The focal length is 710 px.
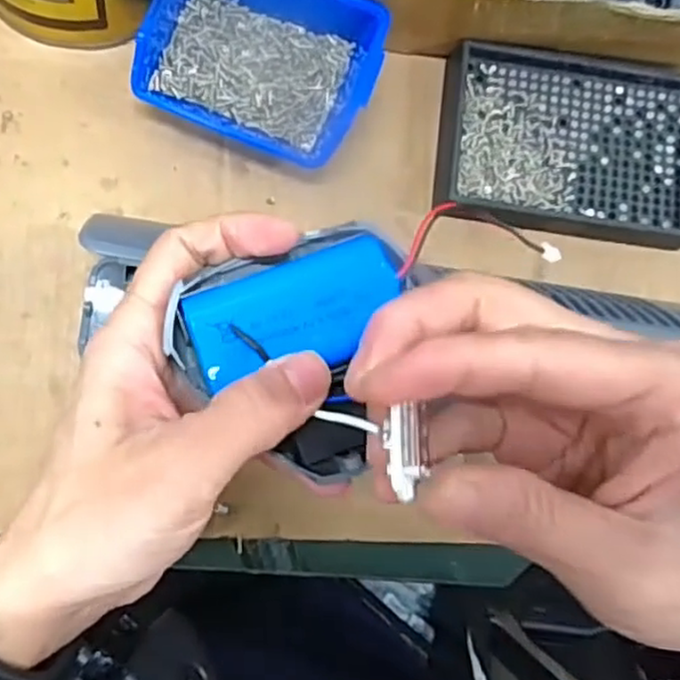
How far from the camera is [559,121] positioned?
1.303 ft

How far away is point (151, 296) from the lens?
0.709 ft

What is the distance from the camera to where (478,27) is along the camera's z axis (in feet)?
1.261

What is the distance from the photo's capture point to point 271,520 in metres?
0.353

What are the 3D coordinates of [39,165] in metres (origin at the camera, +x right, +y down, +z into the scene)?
(-0.154, -0.089, 0.334)

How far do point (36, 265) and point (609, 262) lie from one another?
30.4 cm

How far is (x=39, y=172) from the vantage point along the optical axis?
33.3cm

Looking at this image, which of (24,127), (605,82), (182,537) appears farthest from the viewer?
(605,82)

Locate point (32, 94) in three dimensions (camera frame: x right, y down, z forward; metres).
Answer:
(-0.160, -0.128, 0.336)

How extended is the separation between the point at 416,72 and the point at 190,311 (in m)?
0.243

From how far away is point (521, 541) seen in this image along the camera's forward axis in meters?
0.201

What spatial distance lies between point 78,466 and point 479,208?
10.05 inches

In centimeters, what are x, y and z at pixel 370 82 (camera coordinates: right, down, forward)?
(1.3, -12.5, 34.1)

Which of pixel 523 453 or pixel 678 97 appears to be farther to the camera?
pixel 678 97

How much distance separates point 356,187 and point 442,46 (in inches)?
3.62

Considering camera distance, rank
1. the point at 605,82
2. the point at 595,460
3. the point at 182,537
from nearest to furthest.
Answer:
the point at 182,537 → the point at 595,460 → the point at 605,82

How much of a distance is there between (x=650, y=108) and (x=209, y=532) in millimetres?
322

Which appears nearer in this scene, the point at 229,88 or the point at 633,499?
the point at 633,499

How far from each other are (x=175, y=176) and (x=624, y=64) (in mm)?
247

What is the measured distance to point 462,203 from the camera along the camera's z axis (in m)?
0.378

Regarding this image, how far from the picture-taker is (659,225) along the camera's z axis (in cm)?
40.4

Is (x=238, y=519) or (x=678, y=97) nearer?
(x=238, y=519)

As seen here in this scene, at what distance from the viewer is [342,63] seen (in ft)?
1.186
